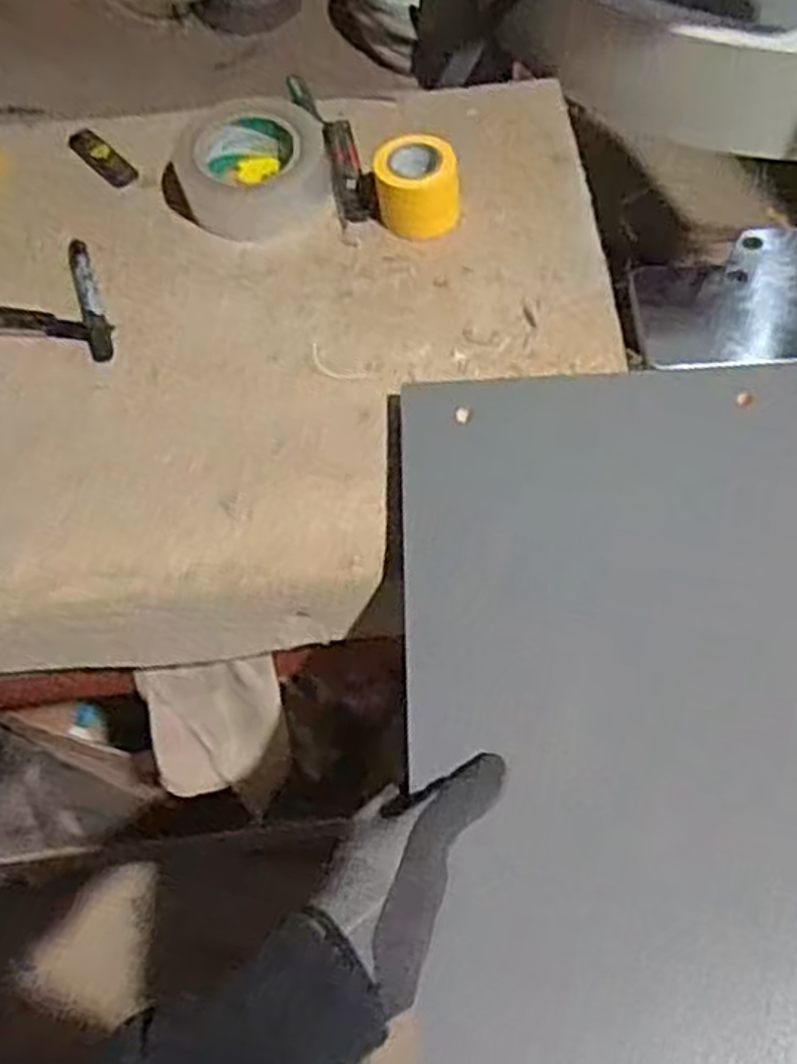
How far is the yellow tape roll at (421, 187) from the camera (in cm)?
78.3
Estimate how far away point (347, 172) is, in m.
0.825
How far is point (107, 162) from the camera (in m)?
0.844
